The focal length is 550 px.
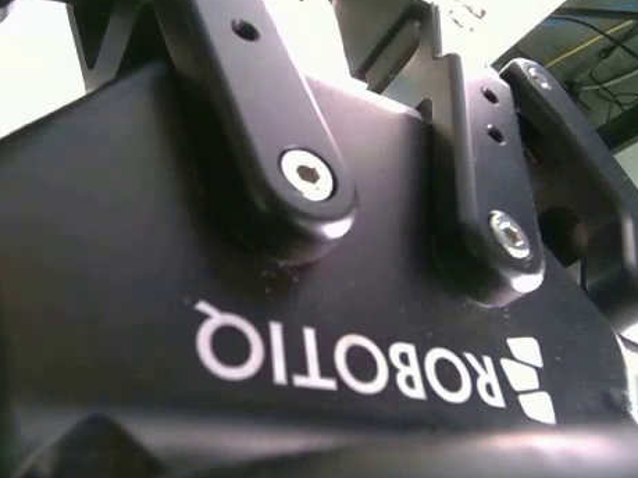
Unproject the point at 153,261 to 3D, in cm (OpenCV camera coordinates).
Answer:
(-2.1, 0.3, 6.8)

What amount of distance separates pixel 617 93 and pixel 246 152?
6.431 feet

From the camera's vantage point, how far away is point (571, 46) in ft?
5.308

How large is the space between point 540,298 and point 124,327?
78 mm

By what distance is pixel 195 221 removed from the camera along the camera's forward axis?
75 millimetres

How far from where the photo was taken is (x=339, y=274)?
0.083m

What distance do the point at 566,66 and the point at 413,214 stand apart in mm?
1814

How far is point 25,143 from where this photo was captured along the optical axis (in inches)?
2.66

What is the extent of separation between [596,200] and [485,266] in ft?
0.201

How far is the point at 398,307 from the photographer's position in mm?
86

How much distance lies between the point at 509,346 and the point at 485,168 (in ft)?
0.110

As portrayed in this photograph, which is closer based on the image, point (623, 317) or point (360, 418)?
point (360, 418)

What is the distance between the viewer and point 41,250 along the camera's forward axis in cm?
6.1

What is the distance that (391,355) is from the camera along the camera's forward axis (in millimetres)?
80

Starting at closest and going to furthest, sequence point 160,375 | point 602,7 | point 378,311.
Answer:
point 160,375, point 378,311, point 602,7

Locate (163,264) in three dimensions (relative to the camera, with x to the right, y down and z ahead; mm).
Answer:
(-20, 3, 69)

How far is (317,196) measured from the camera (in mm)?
77

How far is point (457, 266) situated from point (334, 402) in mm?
36

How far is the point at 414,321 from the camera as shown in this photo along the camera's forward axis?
8.6 centimetres

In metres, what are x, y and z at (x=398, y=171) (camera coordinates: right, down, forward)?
(0.015, -0.013, 0.105)

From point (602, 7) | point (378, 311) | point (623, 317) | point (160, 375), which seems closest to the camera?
point (160, 375)

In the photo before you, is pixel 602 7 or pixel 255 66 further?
pixel 602 7

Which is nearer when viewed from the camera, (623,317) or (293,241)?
(293,241)
